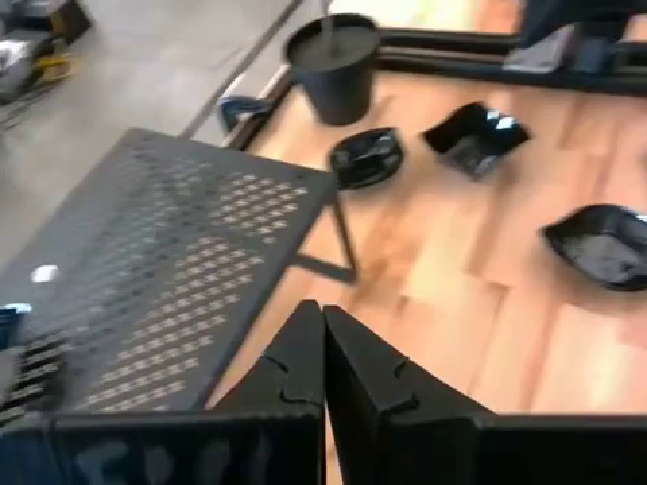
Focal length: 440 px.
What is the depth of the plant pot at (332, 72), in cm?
50.5
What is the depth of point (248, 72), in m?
2.200
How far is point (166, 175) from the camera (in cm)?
37.7
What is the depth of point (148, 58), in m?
2.541
